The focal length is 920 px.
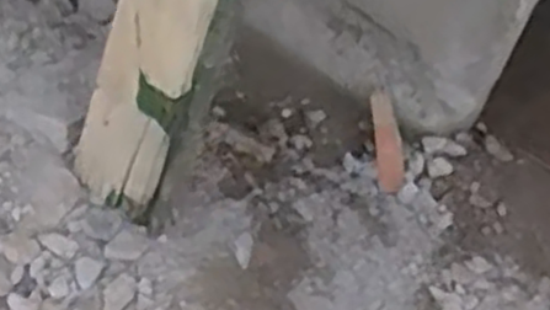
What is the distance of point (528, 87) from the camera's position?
175.0 centimetres

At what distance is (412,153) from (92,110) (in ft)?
2.034

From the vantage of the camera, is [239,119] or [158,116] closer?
[158,116]

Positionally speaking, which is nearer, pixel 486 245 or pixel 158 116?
pixel 158 116

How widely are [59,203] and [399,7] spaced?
63.5 cm

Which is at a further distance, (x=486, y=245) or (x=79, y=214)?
(x=486, y=245)

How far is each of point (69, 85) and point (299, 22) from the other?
1.568 feet

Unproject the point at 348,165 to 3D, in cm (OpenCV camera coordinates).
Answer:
(12.8, 1.9, 166.9)

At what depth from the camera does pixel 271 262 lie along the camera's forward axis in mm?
1322

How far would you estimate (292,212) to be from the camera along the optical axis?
143.2cm

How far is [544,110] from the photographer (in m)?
1.744

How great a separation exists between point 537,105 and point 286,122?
1.482ft

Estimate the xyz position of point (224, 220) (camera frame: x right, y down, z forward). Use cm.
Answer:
(-7.4, 9.6, 135.1)

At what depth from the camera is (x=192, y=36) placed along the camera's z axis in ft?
3.731

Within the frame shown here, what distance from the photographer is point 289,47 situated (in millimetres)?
1747

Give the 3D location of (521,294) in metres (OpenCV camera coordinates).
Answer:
(0.395, 0.228, 1.559)

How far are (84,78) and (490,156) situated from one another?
2.356 ft

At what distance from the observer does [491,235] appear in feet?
5.263

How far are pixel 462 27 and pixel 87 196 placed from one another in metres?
0.635

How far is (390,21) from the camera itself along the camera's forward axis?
155.5 cm

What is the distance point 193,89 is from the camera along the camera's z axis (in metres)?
1.156
